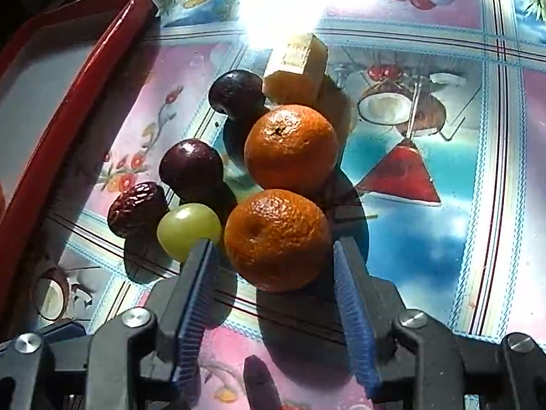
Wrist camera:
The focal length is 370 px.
Asked which side of the green grape @ (191, 222) the orange @ (277, 233) is on, which answer would be a lie, left or right? Answer: Left.
If the image were flipped horizontally, which would be further left, the orange @ (277, 233) or the green grape @ (191, 222)? Answer: The orange.
